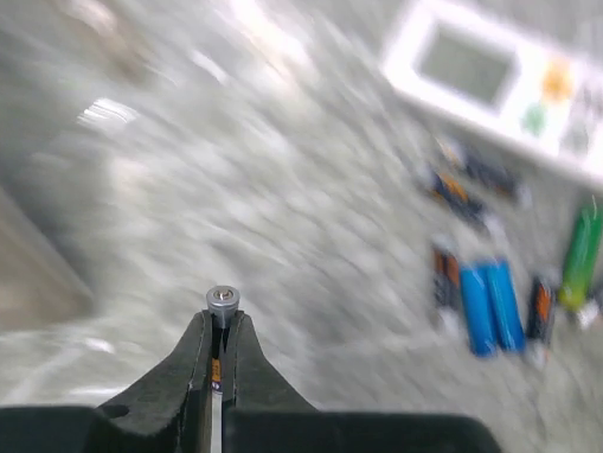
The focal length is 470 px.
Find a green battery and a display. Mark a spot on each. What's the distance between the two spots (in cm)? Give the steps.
Green battery: at (590, 222), depth ≈ 19.4 cm
Display: at (474, 69), depth ≈ 17.6 cm
Difference across the image ≈ 8.1 cm
Depth difference = 19.4 − 17.6 = 1.8 cm
Total distance = √(difference across the image² + depth difference²) = √(8.1² + 1.8²) = 8.3 cm
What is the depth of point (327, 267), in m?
0.216
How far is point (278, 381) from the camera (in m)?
0.092
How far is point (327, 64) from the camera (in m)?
0.198
